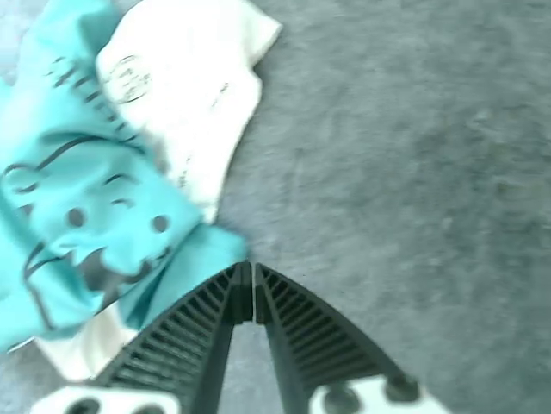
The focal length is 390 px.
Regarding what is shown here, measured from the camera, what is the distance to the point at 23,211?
0.621ft

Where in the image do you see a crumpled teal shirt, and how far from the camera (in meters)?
[87,224], 0.194 meters

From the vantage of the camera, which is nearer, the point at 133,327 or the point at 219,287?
the point at 219,287

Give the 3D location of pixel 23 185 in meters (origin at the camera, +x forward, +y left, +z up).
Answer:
(0.189, 0.121, 0.011)

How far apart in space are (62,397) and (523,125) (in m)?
0.244

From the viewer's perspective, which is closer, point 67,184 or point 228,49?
point 67,184

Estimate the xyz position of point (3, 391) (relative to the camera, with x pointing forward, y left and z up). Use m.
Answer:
(0.255, 0.179, -0.121)

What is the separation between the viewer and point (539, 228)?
0.217 m

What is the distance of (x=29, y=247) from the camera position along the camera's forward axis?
7.43 inches

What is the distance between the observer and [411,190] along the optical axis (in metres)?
0.225

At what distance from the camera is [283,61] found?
0.233 m

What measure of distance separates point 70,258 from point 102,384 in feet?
0.420

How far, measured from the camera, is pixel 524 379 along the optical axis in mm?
218

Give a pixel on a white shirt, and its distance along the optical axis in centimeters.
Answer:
(185, 86), 22.7 centimeters

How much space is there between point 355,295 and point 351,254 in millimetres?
24

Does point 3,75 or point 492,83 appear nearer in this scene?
point 492,83

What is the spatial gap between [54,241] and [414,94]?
20.7 cm

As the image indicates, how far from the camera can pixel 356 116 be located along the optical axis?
0.228 metres

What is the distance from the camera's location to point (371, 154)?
22.7 cm
